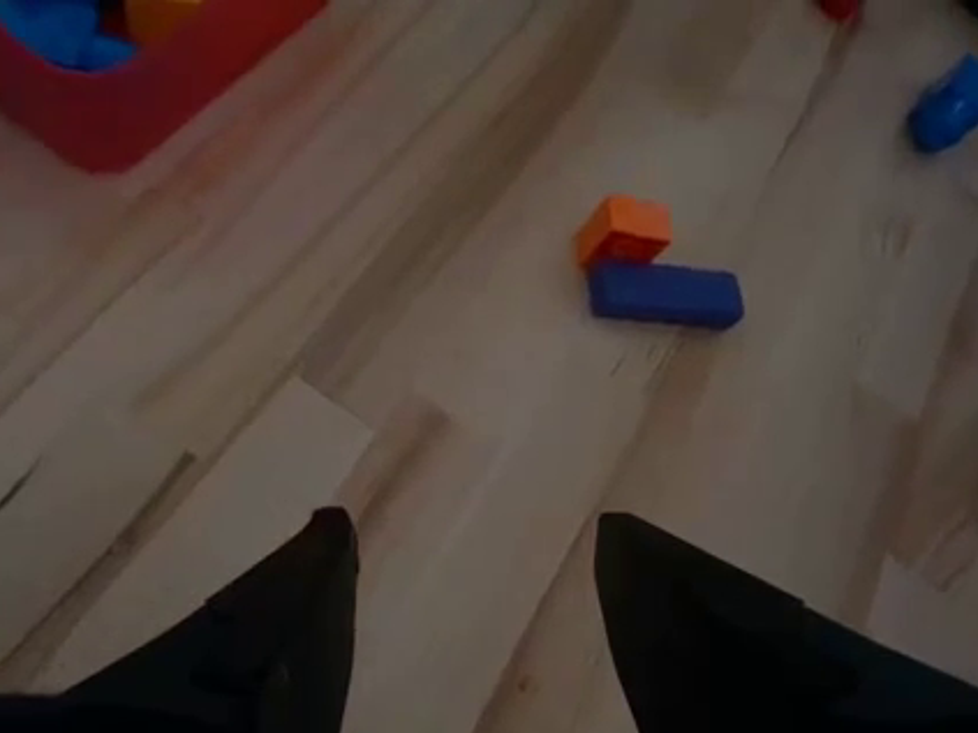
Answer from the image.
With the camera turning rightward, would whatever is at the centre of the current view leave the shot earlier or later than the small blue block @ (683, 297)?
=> earlier
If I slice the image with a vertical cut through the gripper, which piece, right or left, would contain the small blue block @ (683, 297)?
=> right
